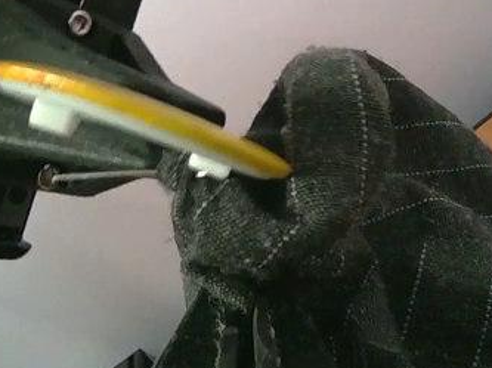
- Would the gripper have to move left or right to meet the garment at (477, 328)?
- right
